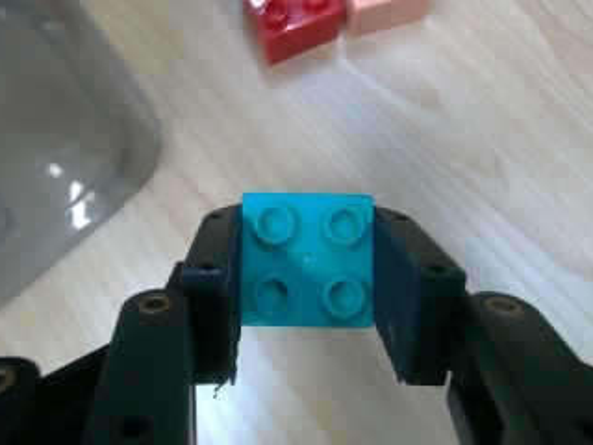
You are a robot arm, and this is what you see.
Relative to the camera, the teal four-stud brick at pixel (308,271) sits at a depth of 10.5 cm.
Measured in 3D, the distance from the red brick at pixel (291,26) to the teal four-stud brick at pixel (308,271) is 9.6 cm.
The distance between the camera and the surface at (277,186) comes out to 16.0 cm.
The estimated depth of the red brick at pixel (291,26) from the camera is 14.9 cm.
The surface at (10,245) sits 15.7 cm from the camera.
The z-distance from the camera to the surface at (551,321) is 15.3 cm.
